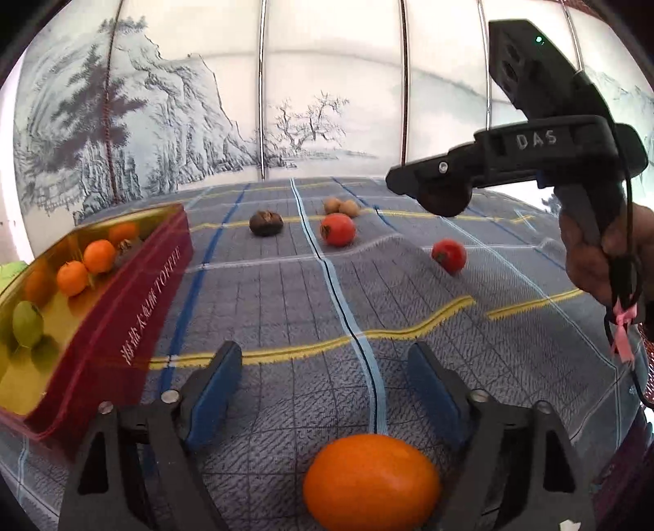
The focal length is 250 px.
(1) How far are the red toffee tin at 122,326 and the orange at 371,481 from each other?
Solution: 12.4 centimeters or so.
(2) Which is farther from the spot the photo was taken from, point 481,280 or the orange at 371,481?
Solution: Point 481,280 is the more distant one.
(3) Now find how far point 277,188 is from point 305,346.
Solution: Roughly 43.2 centimeters in a straight line.
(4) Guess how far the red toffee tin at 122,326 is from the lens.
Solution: I'd say 9.2 centimeters.
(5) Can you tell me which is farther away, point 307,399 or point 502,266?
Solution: Point 502,266 is the more distant one.
